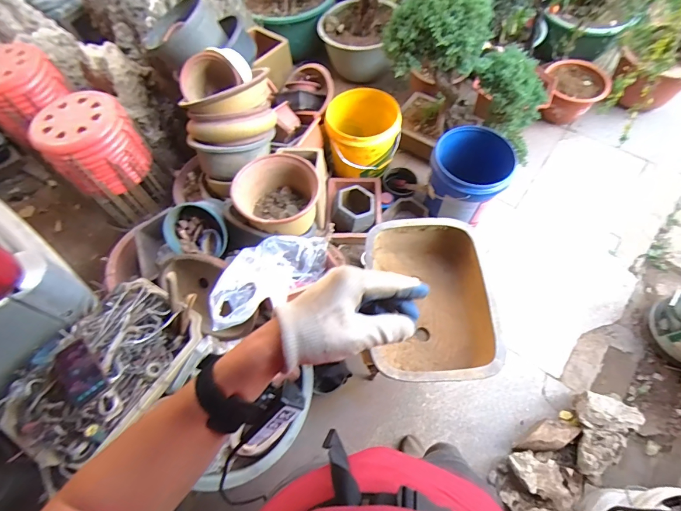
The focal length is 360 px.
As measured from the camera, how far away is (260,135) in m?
1.209

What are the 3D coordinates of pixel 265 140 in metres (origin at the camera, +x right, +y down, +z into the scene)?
(-0.256, -0.393, 1.236)

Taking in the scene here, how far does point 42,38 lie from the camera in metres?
1.308

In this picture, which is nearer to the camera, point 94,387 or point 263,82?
point 94,387

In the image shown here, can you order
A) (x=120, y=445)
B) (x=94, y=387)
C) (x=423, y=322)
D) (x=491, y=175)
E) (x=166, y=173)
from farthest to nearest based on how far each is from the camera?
(x=166, y=173)
(x=491, y=175)
(x=423, y=322)
(x=94, y=387)
(x=120, y=445)

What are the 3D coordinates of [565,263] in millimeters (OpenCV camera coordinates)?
(935, 33, 1509)

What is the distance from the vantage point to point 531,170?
1.708m

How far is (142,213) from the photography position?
4.913ft

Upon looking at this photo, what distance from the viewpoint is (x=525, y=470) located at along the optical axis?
44.61 inches

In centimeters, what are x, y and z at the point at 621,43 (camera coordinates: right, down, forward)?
(128.8, -97.0, 165.9)

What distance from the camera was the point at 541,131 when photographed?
1.835 meters

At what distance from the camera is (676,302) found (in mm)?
1274

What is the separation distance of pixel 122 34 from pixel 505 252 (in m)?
1.780

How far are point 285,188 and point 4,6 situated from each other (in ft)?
3.704

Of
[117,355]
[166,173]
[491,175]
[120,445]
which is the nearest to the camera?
[120,445]

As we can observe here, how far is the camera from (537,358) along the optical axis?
133.6 cm

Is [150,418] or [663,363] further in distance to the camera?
[663,363]

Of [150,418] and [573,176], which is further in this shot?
[573,176]

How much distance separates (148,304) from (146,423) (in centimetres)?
71.6

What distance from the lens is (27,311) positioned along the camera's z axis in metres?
0.925

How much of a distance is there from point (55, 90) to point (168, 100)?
45.6 centimetres

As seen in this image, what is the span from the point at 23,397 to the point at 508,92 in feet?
5.730

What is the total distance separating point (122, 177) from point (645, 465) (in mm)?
2041
